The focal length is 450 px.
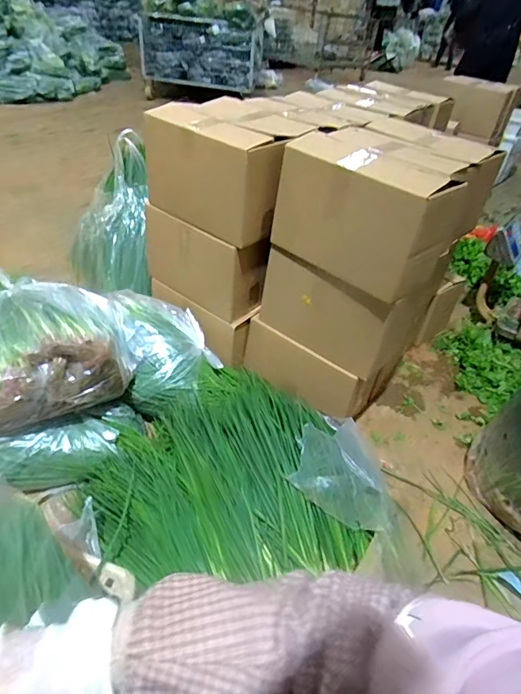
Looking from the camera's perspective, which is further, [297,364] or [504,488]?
[297,364]

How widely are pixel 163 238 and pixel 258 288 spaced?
0.296m

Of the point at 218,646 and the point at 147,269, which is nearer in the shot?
the point at 218,646

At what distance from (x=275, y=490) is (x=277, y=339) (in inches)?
19.20

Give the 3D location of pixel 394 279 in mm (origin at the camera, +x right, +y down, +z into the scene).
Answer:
(276, -140, 926)

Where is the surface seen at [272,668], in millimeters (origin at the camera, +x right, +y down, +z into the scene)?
(7, 195, 272)

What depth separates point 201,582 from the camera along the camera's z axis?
31.2cm

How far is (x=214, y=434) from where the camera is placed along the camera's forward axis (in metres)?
0.929

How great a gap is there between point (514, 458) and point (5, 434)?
1.093m

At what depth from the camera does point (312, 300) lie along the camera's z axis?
1118 millimetres

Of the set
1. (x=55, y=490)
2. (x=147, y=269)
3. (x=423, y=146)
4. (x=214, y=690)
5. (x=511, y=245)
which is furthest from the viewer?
(x=511, y=245)

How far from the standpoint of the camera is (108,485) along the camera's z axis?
843 millimetres

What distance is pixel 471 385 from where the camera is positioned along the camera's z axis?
1.461 meters

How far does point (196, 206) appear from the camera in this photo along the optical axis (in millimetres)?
1090

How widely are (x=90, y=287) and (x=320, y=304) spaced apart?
29.89 inches

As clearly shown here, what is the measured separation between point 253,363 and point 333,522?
21.66 inches

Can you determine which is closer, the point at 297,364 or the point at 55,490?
the point at 55,490

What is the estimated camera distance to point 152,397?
3.620 ft

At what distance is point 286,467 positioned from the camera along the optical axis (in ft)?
2.864

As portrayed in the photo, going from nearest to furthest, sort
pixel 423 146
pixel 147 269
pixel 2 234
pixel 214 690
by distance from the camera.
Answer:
pixel 214 690, pixel 423 146, pixel 147 269, pixel 2 234

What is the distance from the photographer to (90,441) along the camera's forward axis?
1.002 metres

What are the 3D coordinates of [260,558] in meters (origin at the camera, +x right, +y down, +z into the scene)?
(-0.001, 0.347, 0.735)

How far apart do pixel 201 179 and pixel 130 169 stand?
1.435ft
